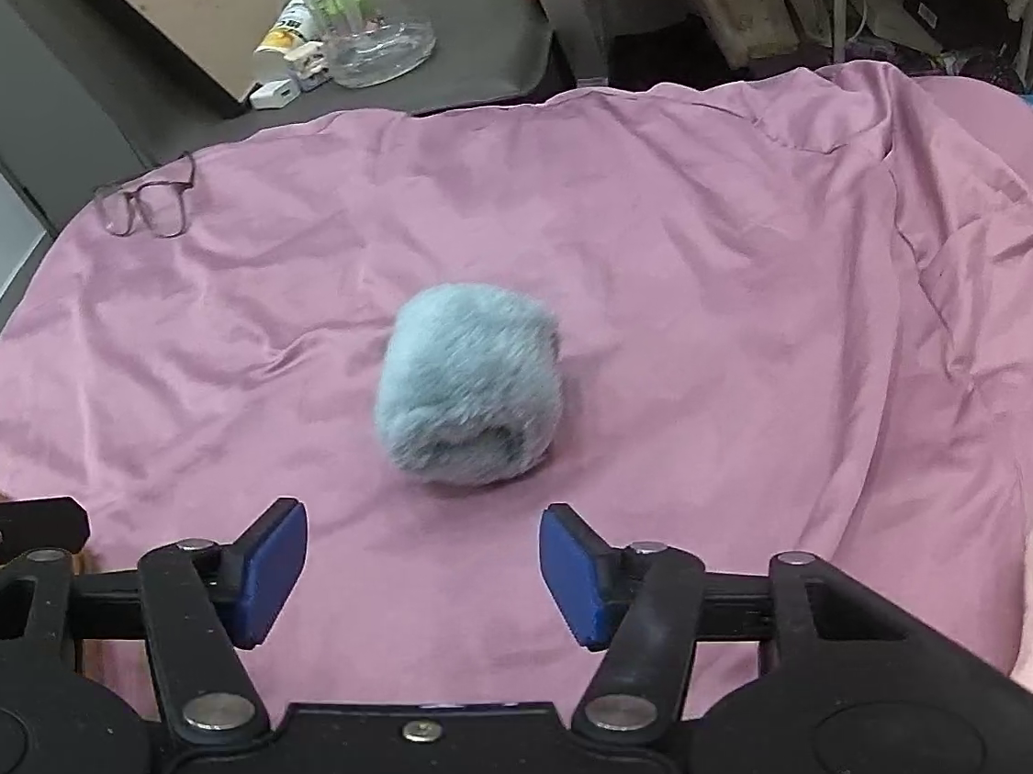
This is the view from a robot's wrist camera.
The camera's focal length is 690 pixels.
[request] Would the fluffy blue soft toy go between two walls 4 centimetres apart? Reply YES or NO.
[reply] NO
